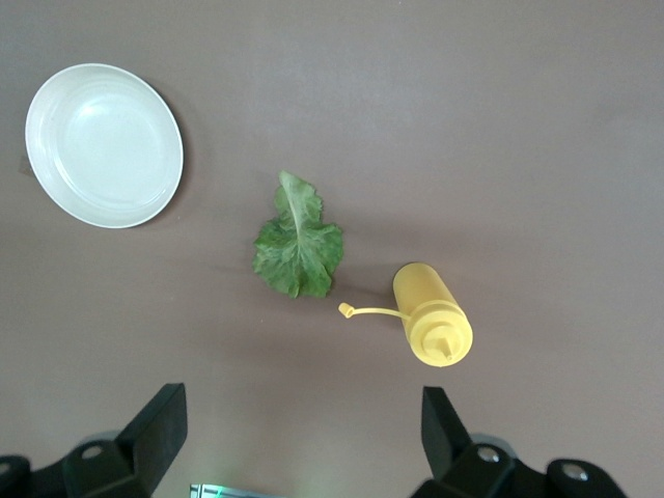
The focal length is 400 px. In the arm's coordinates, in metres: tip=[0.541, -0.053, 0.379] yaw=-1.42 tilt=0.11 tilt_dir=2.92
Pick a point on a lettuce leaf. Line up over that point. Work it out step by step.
Lettuce leaf: pixel (298, 256)
Where the gripper would land: (334, 233)
Gap right in the image ≈ -0.049 m
Gap up in the image ≈ -0.029 m
Image right, in the arm's axes = (cos(yaw), sin(yaw)) = (cos(-1.42), sin(-1.42)) = (0.150, -0.989)
Image up, in the arm's axes = (-sin(yaw), cos(yaw)) = (0.989, 0.150)
Move = gap right × image right + gap up × image up = -0.049 × (0.150, -0.989) + (-0.029) × (0.989, 0.150) = (-0.036, 0.044) m
New position = tip + move = (0.541, -0.053) + (-0.036, 0.044) = (0.505, -0.009) m
Distance to move = √((-0.036)² + 0.044²) = 0.057 m
Already lined up (within 0.02 m)? 0.057 ≥ 0.02, so no
